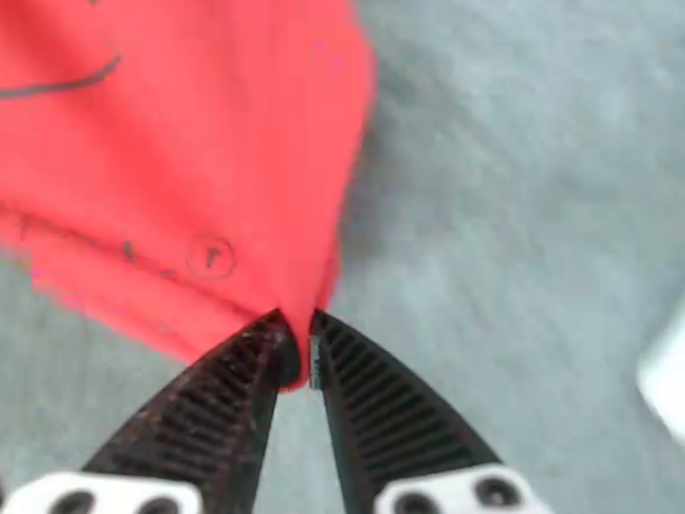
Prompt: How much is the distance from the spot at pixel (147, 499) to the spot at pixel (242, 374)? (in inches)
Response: 1.4

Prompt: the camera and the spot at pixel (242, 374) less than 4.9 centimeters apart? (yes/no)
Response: No

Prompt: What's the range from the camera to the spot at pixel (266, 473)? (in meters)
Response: 0.246

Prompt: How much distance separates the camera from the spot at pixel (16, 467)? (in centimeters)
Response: 24.8

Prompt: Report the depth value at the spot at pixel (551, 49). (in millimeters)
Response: 161

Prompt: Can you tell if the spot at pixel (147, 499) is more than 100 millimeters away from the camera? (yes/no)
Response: No

